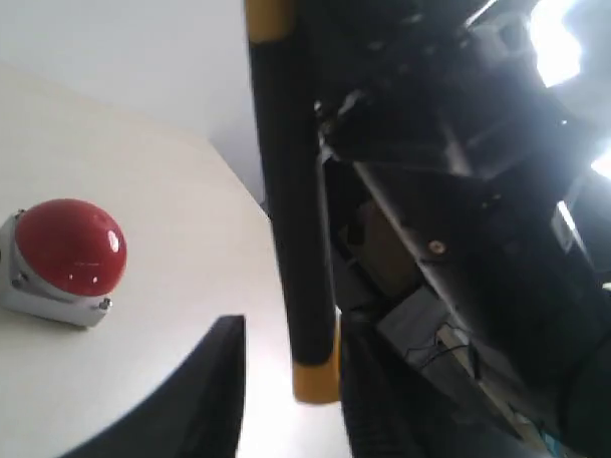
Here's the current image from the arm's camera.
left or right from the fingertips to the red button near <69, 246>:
left
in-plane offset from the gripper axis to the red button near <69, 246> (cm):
16.7 to the left and 8.0 down
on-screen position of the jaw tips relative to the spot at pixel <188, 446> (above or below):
above
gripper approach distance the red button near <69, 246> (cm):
24.4
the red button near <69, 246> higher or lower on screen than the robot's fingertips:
higher
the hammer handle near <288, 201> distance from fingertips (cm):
3.8
